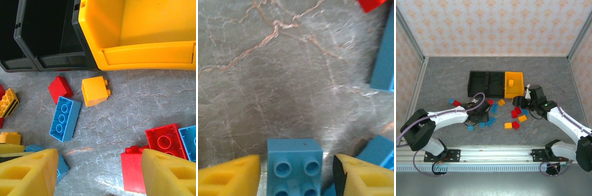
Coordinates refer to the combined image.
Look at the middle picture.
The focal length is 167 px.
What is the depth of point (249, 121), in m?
0.104
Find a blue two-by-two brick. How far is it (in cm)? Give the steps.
Pixel: (294, 169)
Endpoints: (267, 170), (321, 171)
Apparent size = √((321 - 267)² + (171 - 170)²) = 54 px
True size ≈ 3.1 cm
Depth = focal length · true size / apparent size = 167 · 3.1 / 54 = 9.6 cm
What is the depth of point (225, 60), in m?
0.096
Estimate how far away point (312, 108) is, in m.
0.110
